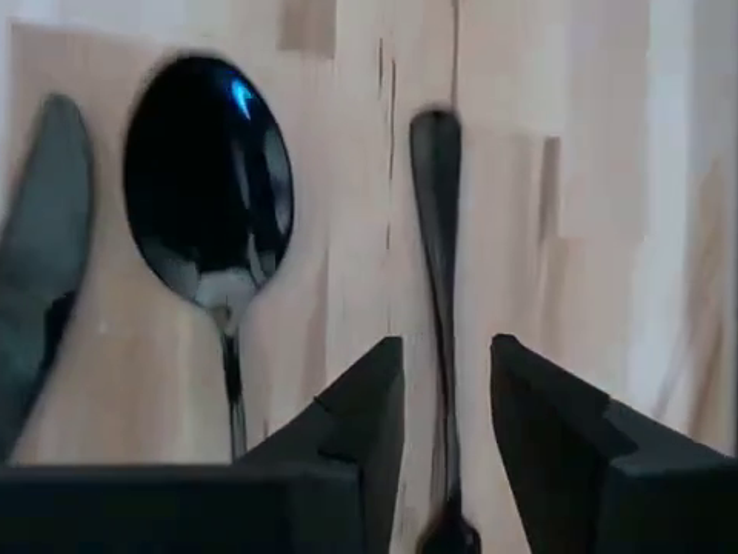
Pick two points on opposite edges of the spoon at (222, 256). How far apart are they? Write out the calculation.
True size ≈ 3.6 cm
Edge pixels: (146, 260), (284, 254)
Size in pixels = √((284 - 146)² + (260 - 254)²) = 138 px
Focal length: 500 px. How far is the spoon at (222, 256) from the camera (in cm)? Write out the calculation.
Depth = focal length · true size / size in pixels = 500 · 3.6 / 138 = 13.0 cm
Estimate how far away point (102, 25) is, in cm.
13.5
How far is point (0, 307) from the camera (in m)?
0.124
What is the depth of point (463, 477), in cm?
17.3
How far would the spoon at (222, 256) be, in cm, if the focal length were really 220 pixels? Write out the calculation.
Depth = focal length · true size / size in pixels = 220 · 3.6 / 138 = 5.7 cm
